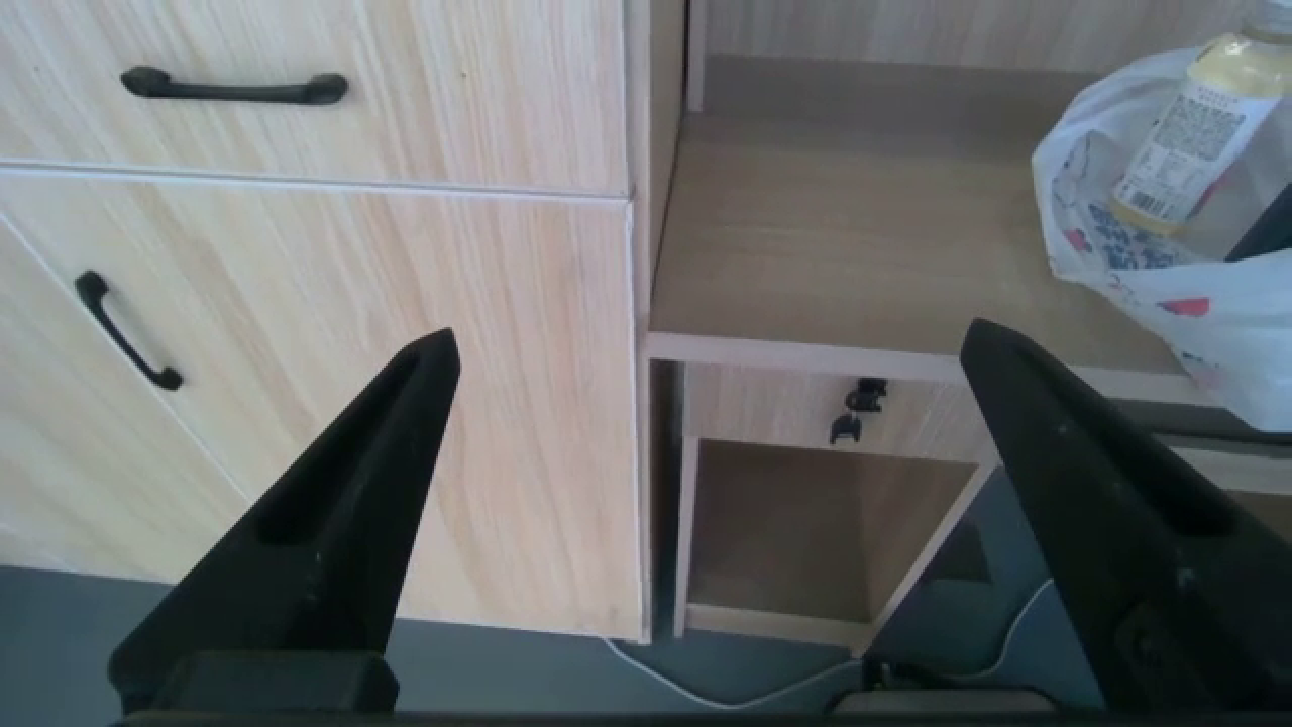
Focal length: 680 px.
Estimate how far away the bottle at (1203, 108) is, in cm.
49.2
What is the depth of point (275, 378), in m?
0.622
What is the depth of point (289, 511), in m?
0.089
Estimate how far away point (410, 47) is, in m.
0.371
